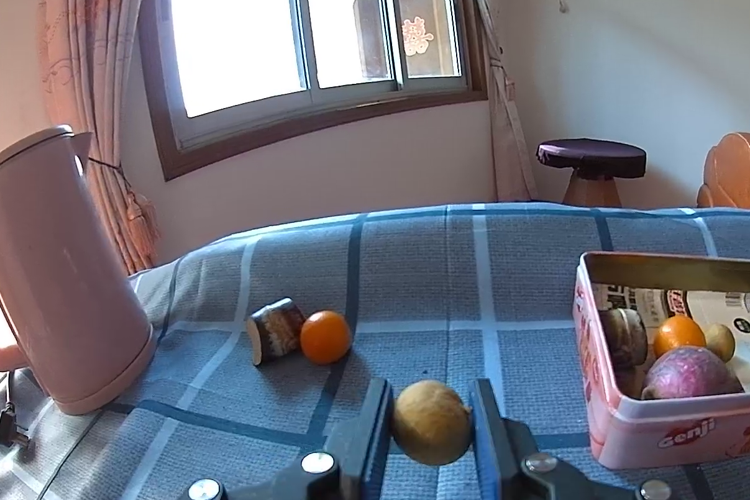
**Question:** To look directly at the fruit-filled tin located at x=632, y=432, should a person facing the camera head-on turn right or left?
**Answer:** Left.

**Question:** Does the small tan fruit located at x=432, y=423 miss out on being the more distant of it and the orange located at x=324, y=336 from the lens?
**Answer:** Yes.

**Question:** Would the small tan fruit located at x=432, y=423 take up more of the picture if it were relocated to the orange located at x=324, y=336's position?
**Answer:** No.

